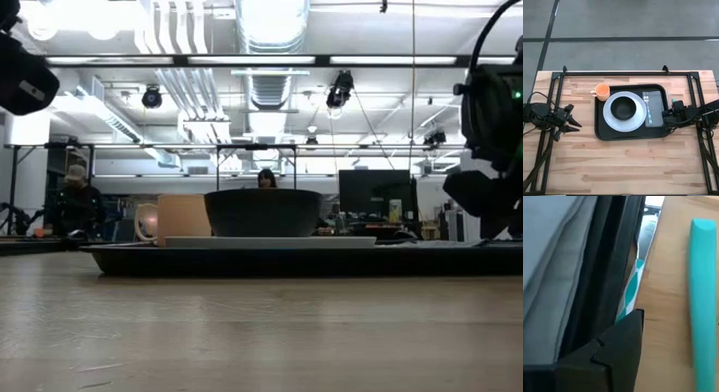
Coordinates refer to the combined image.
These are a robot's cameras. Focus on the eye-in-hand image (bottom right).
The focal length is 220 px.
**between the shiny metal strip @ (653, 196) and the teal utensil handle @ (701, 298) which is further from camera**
shiny metal strip

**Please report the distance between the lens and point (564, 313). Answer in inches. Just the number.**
5.3

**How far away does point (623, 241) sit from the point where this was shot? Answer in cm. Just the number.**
14.6

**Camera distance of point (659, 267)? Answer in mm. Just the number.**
149

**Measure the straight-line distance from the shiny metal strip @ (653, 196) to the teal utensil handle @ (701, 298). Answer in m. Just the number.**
0.090

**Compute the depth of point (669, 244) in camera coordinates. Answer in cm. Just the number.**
15.5

